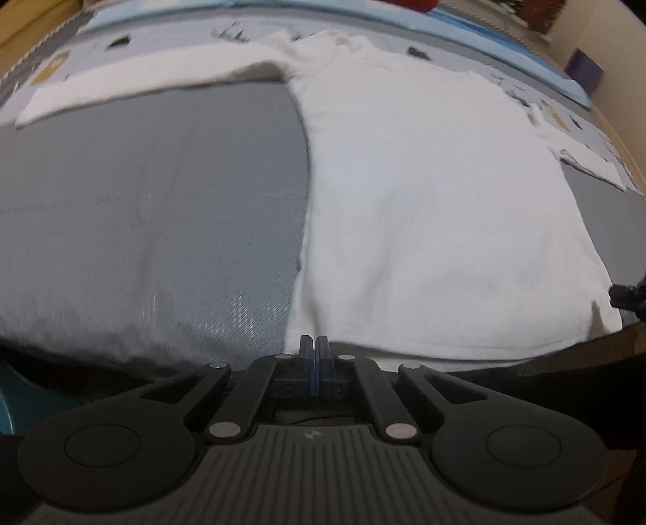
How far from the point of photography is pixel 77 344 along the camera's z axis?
172mm

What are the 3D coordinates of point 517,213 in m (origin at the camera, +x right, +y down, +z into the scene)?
(0.245, -0.068, 0.300)

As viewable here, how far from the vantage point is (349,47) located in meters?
0.397

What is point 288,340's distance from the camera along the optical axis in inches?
7.90

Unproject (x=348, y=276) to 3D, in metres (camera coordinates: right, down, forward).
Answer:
(0.025, 0.005, 0.228)

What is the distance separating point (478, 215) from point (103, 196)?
378mm

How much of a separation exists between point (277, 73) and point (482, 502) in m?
0.425

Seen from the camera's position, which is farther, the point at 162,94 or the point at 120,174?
the point at 162,94

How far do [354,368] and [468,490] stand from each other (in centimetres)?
6.2

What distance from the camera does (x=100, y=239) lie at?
209 mm

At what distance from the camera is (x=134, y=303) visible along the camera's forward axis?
193mm

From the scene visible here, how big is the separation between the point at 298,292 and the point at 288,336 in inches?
1.31

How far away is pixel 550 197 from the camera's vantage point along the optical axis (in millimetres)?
333

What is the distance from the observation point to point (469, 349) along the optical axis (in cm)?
22.0

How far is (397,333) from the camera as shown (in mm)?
216

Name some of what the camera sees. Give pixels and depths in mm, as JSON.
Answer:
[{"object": "white long-sleeved shirt", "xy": [424, 194], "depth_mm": 280}]

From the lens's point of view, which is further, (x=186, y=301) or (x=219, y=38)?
(x=219, y=38)

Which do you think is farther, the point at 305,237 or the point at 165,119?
the point at 165,119
